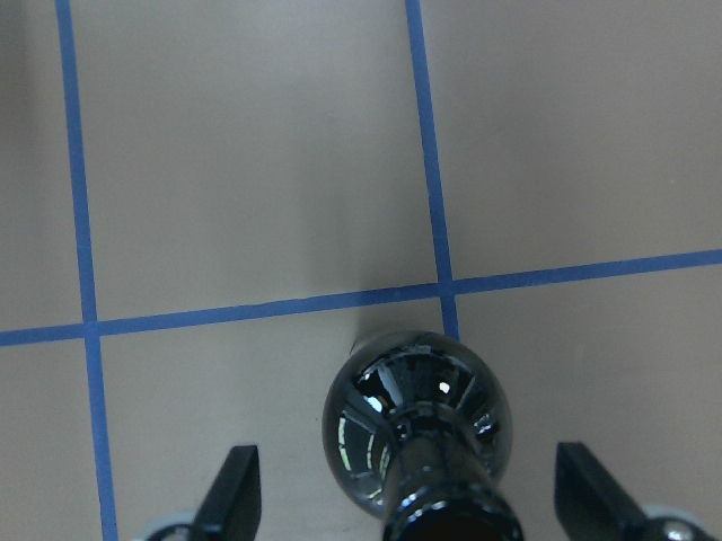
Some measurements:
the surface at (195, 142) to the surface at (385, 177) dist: 132 mm
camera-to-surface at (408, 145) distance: 356 mm
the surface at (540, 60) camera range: 359 mm
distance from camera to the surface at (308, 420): 348 mm
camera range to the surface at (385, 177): 355 mm
